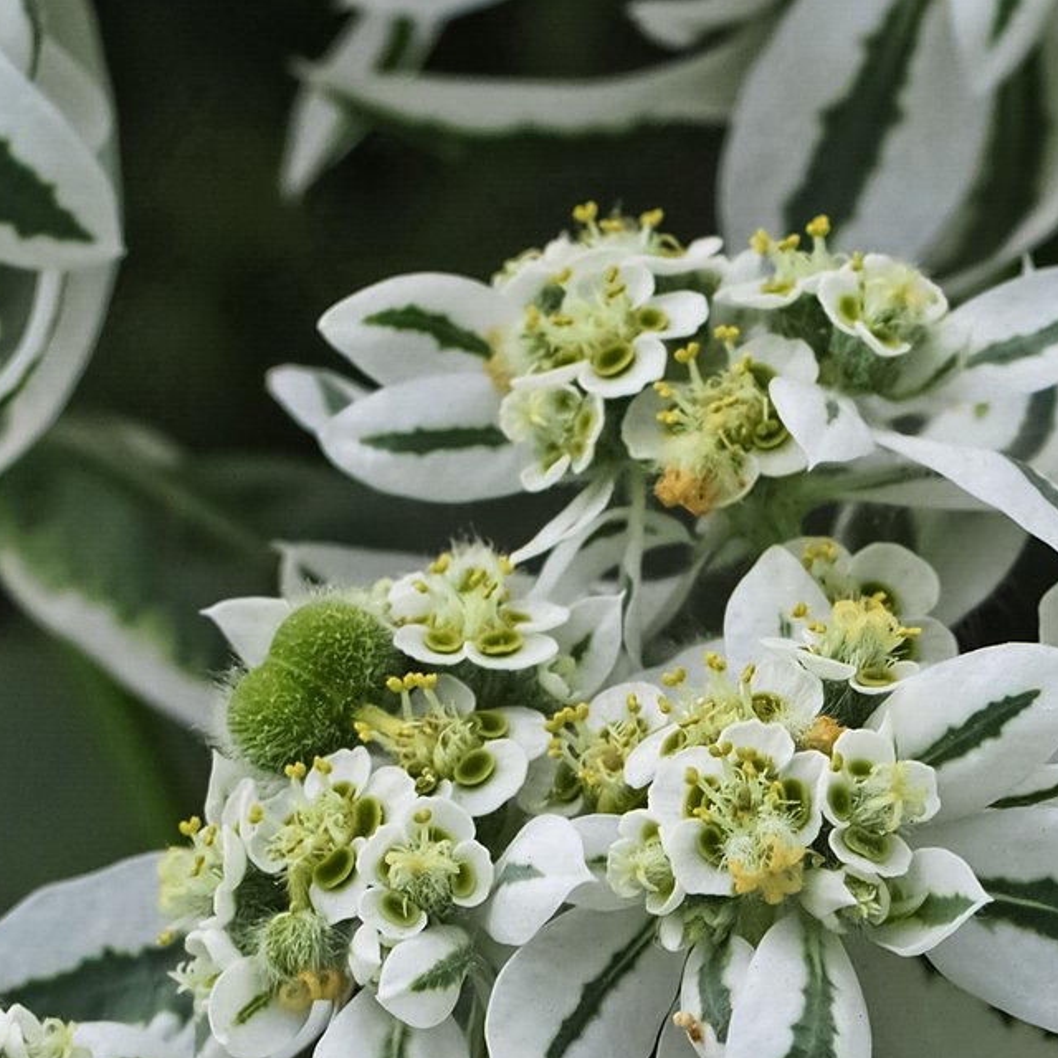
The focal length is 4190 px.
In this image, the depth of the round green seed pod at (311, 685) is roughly 23.3 cm.
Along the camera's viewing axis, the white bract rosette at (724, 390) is 24.1 cm out.
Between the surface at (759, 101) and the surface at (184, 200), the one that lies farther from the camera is the surface at (184, 200).
